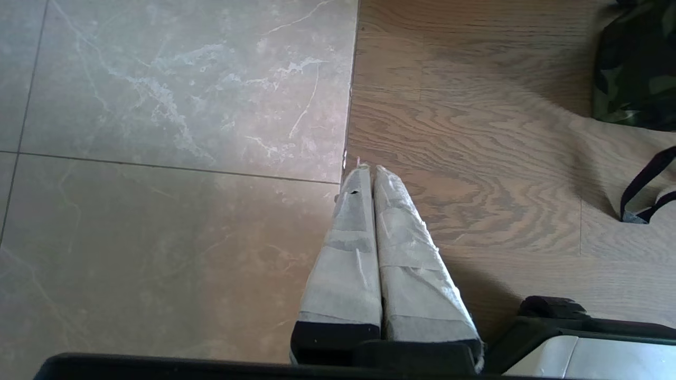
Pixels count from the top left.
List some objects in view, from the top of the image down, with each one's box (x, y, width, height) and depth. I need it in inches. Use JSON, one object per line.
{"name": "camouflage fabric bag", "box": [593, 0, 83, 131], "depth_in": 21.2}
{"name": "black strap", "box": [620, 146, 56, 78], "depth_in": 22.9}

